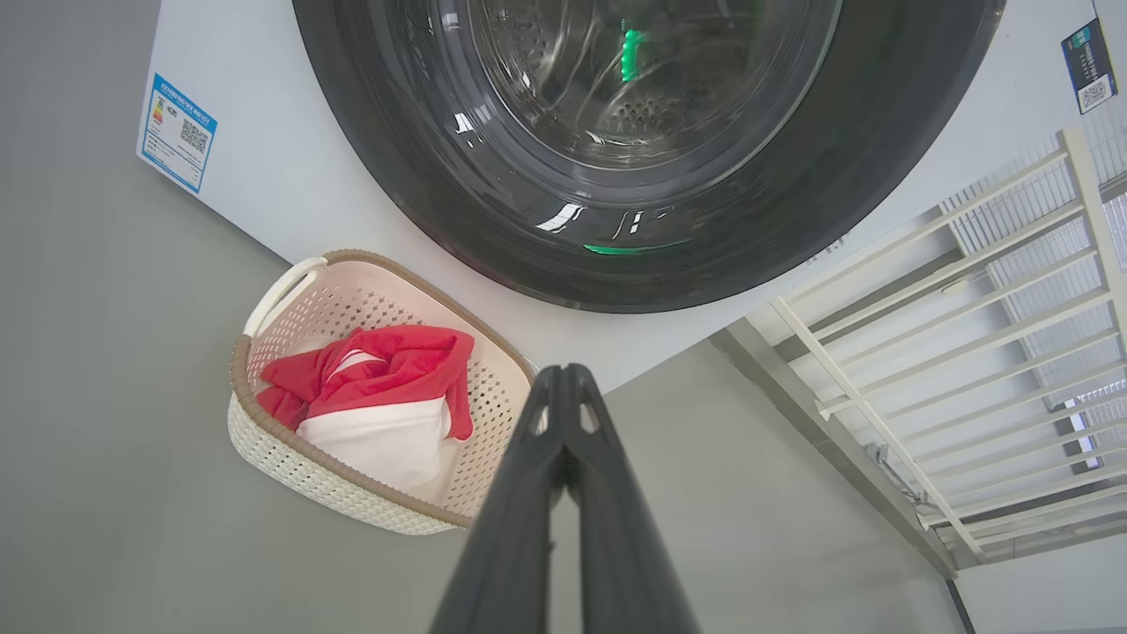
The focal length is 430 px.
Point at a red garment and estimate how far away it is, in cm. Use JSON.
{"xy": [412, 372], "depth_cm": 43.3}
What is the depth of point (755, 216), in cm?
40.0
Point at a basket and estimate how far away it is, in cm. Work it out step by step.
Pixel: (346, 291)
Edge pixels: (319, 502), (428, 283)
Size in the image = sqrt((428 - 319)^2 + (502 - 283)^2) = 245 px
Real size ≈ 26.2 cm
Distance = focal length * real size / size in the image = 430 * 26.2 / 245 = 46.0 cm
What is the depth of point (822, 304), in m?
1.575
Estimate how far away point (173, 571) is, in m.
0.337
